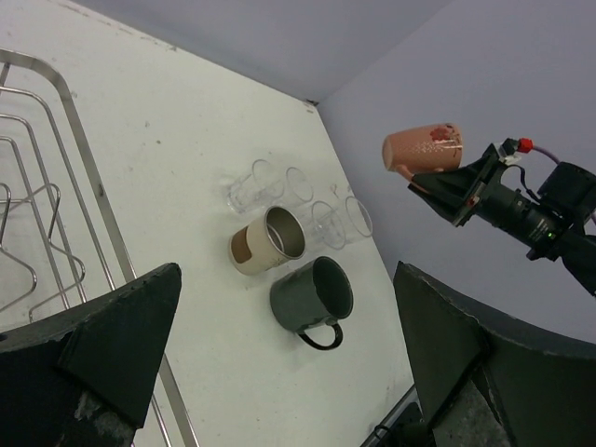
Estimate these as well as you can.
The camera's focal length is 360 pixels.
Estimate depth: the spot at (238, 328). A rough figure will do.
The camera is separated from the spot at (238, 328) by 18 in.
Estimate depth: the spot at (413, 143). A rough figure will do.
The camera is separated from the spot at (413, 143) by 21 in.
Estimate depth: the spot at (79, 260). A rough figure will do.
The camera is separated from the spot at (79, 260) by 13 in.
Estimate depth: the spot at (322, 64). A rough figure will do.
The camera is separated from the spot at (322, 64) by 35 in.
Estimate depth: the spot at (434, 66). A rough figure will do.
The camera is separated from the spot at (434, 66) by 34 in.
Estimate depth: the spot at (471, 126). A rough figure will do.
The camera is separated from the spot at (471, 126) by 32 in.
